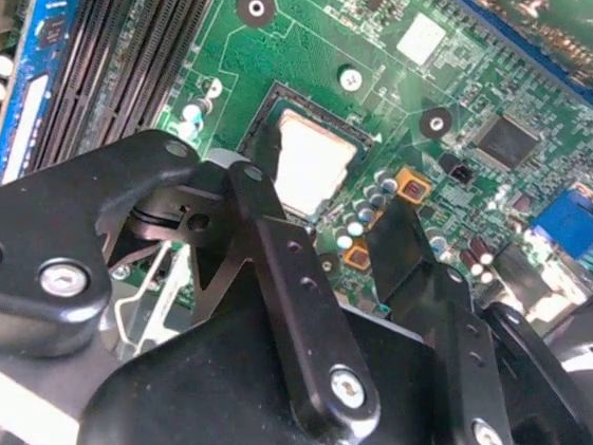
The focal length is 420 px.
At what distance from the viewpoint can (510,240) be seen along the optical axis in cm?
18.5

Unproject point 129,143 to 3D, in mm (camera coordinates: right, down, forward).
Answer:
(-39, -19, 98)

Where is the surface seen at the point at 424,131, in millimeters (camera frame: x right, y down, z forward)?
(48, -34, 154)

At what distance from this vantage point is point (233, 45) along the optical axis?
13.4 centimetres

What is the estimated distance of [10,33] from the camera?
0.400 feet

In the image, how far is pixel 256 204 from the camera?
0.10 meters

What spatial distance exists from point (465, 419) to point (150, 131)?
0.09 meters

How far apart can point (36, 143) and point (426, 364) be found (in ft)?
0.46

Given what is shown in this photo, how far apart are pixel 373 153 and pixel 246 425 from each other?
0.390ft

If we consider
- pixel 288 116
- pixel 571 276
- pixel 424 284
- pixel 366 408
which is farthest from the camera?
pixel 571 276

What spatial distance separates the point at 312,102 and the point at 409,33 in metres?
0.04

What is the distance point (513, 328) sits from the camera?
11.4 cm

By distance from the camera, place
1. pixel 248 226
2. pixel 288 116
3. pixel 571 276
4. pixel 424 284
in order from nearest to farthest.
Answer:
pixel 248 226
pixel 424 284
pixel 288 116
pixel 571 276

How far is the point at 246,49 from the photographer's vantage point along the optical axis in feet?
0.44

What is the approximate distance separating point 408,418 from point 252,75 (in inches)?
4.42

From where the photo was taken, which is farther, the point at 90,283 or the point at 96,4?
the point at 96,4

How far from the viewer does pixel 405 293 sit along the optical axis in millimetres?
125

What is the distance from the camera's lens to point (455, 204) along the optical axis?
173mm

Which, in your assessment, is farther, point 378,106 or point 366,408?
point 378,106

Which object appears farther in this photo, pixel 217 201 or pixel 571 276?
pixel 571 276

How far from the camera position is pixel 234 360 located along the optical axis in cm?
6.6

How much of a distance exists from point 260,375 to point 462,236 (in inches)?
5.54

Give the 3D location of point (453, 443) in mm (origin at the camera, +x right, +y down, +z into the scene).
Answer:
(25, 35, 67)
